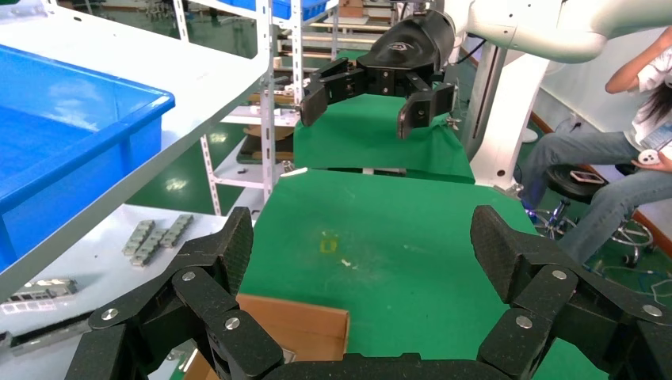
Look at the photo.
| pixel (252, 306) distance from viewpoint | 0.493 m |
| pixel (46, 324) distance from viewpoint | 0.636 m |
| pixel (351, 196) distance from viewpoint | 0.880 m |
| pixel (623, 50) distance from viewpoint | 2.571 m |
| pixel (127, 305) distance from viewpoint | 0.096 m |
